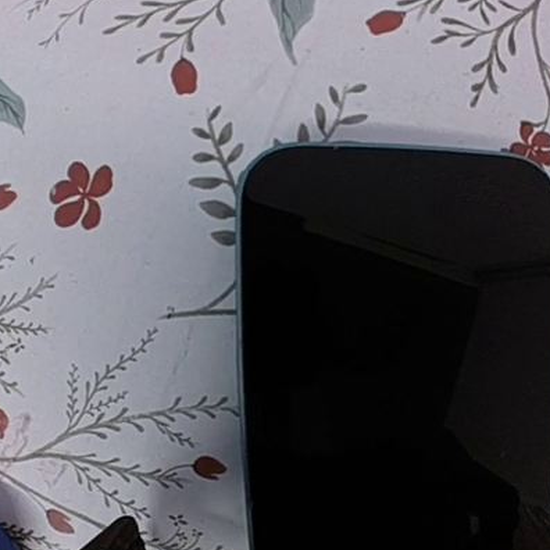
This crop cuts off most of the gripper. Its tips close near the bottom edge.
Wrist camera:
What distance is the dark phone at (406, 388) from the camera at? No need to be exact. Spell it out.

four inches

to reach the dark phone at (406, 388) do the jaws go right? Answer yes or no.

yes

